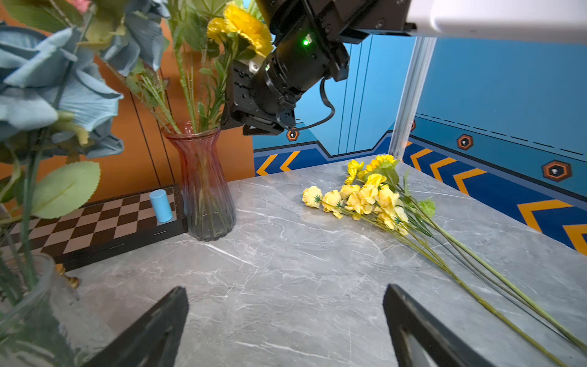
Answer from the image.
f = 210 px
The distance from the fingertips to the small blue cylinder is 390 mm.
